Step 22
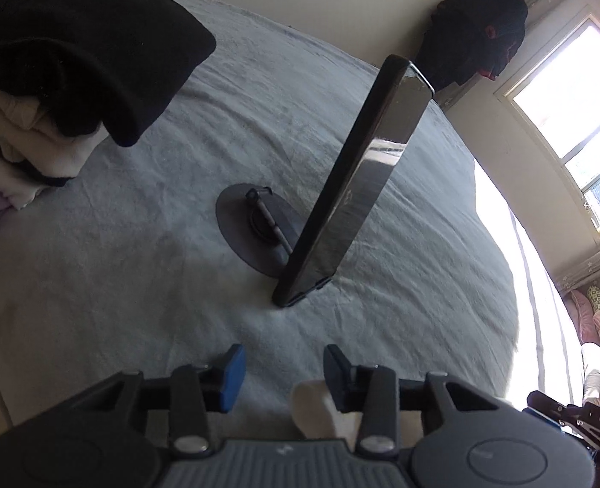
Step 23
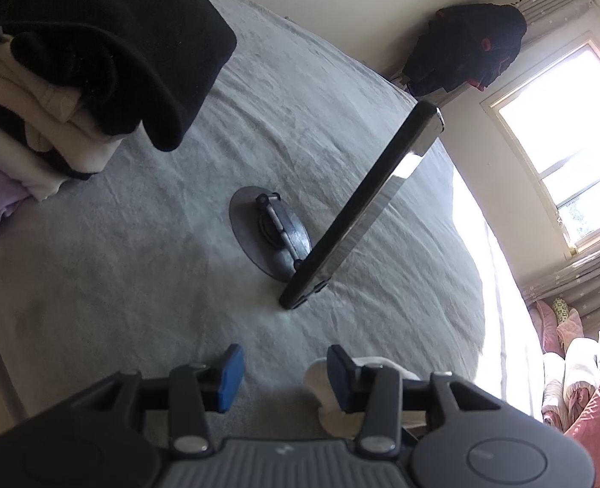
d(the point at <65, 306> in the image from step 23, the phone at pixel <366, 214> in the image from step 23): 173 mm.
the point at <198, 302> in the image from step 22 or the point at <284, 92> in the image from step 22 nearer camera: The point at <198, 302> in the image from step 22.
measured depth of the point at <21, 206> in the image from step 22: 123 mm.
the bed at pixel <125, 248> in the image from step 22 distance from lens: 152 mm.
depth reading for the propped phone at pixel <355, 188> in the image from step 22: 170 mm.
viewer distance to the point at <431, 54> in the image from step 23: 1775 mm.
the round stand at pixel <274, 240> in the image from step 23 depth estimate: 239 mm.
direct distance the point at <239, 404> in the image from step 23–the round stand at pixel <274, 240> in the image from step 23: 125 mm.
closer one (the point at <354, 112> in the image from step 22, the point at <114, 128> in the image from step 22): The point at <114, 128> in the image from step 22.
